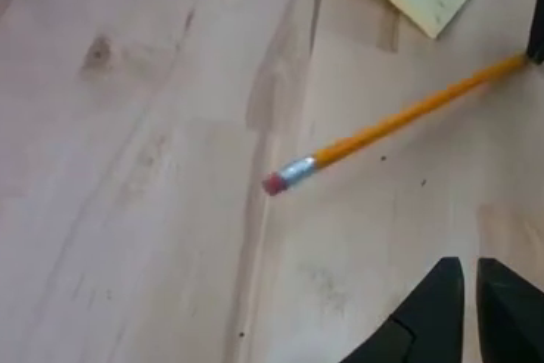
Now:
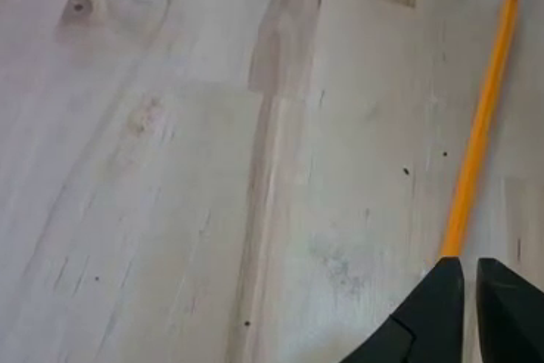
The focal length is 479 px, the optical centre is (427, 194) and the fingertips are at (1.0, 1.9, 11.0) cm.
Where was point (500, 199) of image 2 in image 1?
[473, 224]
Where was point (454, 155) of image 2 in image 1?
[432, 184]
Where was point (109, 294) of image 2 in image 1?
[119, 307]
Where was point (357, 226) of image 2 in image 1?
[343, 247]
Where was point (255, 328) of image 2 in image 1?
[249, 338]
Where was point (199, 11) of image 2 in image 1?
[204, 57]
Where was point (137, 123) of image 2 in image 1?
[148, 156]
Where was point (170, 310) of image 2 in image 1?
[173, 322]
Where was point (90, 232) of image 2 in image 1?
[104, 251]
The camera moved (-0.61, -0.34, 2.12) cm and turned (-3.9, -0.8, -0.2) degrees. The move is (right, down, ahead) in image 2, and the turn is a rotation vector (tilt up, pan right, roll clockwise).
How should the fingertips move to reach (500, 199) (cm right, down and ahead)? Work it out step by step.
Match in image 1: (473, 224)
Lens distortion: small
Corrected for the turn = (473, 224) rotated by (3.9, 0.8, 0.2) degrees = (480, 192)
Parallax in x = 480 - 500 = -20 px
Pixels from centre = 480 - 427 = 53 px
Depth = (focal length · move right - pixels from centre · move ahead) / parallax = (479 · (-0.61) - 53 · 2.12) / (-20) = (-292.19 - 112.36) / (-20) = -404.55 / (-20) = 20.2 cm
Right of the camera = (x - centre x) · depth / focal length = (500 - 427) · 20.2 / 479 = 3.1 cm
Down from the camera = (y - centre y) · depth / focal length = (199 - 194) · 20.2 / 479 = 0.2 cm
From the fingertips = (right, down, depth) - fingertips = (3.1, 0.2, 20.2) - (1.0, 1.9, 11.0) = (2.1, -1.7, 9.2) cm
Would closing now pinch that exact spot? no
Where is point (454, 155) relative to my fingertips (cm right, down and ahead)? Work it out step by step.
Match in image 1: (432, 184)
Lens distortion: small
Corrected for the turn = (432, 184) rotated by (3.9, 0.8, 0.2) degrees = (439, 151)
Parallax in x = 439 - 454 = -15 px
Pixels from centre = 439 - 427 = 12 px
Depth = (focal length · move right - pixels from centre · move ahead) / parallax = (479 · (-0.61) - 12 · 2.12) / (-15) = (-292.19 - 25.44) / (-15) = -317.63 / (-15) = 21.2 cm
Right of the camera = (x - centre x) · depth / focal length = (454 - 427) · 21.2 / 479 = 1.2 cm
Down from the camera = (y - centre y) · depth / focal length = (155 - 194) · 21.2 / 479 = -1.7 cm
From the fingertips = (right, down, depth) - fingertips = (1.2, -1.7, 21.2) - (1.0, 1.9, 11.0) = (0.2, -3.6, 10.2) cm
Would closing now pinch that exact spot? no
